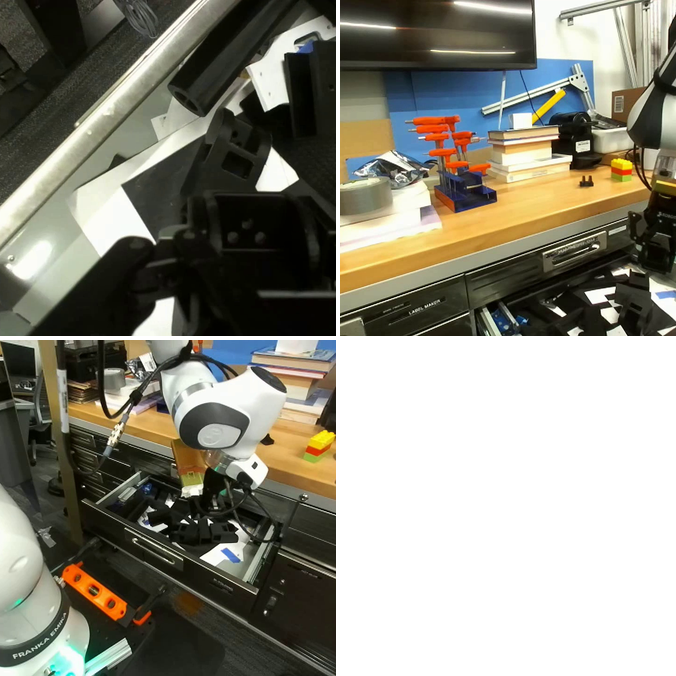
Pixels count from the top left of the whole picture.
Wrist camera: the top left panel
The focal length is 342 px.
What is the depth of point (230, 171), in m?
0.268
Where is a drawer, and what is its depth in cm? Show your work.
Pixel: (43, 181)
Edge pixels: (50, 155), (71, 175)
Apparent size = √((71 − 50)² + (175 − 155)²) = 29 px
Real size ≈ 1.7 cm
Depth = focal length × real size ÷ apparent size = 342 × 1.7 ÷ 29 = 20.0 cm
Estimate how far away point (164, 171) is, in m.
0.296
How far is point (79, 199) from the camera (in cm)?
28.2
